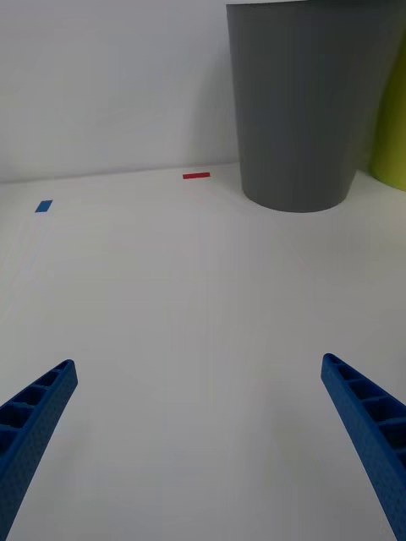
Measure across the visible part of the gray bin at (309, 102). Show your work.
True span: about 17.2 cm
Edges: (234, 106), (378, 106)
Span in pixels = 378 - 234 = 144 px
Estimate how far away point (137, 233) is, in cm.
43.1
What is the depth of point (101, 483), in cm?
20.6
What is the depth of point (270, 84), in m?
0.351
